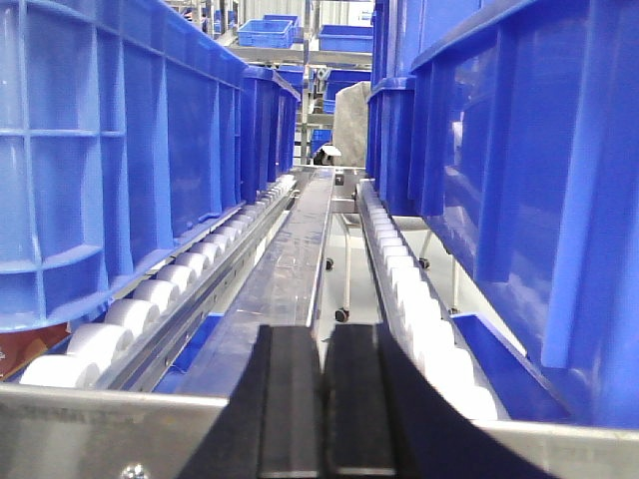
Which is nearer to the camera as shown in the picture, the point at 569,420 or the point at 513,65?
the point at 569,420

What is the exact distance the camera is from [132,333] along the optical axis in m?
0.28

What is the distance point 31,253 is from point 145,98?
13.2cm

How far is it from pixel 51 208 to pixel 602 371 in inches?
9.66

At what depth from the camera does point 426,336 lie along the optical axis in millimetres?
293

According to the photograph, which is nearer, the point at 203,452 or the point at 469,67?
the point at 203,452

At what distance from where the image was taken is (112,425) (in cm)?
17.9

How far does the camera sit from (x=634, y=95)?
179 millimetres

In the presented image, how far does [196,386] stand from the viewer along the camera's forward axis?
218mm

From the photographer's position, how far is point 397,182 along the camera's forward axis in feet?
2.03

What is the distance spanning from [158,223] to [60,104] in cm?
13.6

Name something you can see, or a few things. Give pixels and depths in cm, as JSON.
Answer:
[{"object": "steel rail", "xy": [291, 270], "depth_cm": 34.8}]

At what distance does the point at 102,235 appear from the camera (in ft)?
0.89

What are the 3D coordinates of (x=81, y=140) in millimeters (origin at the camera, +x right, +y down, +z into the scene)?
(-121, -43, 253)

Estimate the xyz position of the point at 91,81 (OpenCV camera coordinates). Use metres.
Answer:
(-0.113, -0.072, 0.248)

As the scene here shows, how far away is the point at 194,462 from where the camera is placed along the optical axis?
6.7 cm

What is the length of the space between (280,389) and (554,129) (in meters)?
0.19

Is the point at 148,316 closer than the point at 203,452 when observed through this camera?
No
